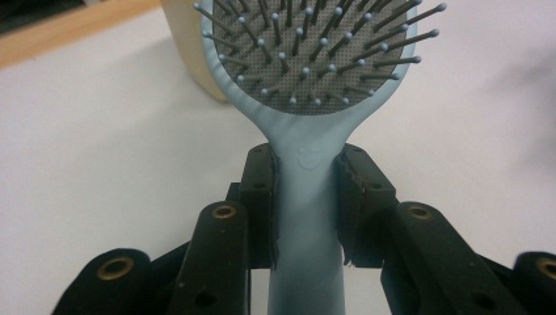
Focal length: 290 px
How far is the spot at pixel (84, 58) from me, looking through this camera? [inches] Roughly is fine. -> around 12 in
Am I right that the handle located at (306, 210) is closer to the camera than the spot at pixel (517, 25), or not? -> yes
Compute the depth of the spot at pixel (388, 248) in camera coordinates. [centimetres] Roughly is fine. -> around 7 cm
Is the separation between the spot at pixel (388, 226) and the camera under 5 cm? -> no
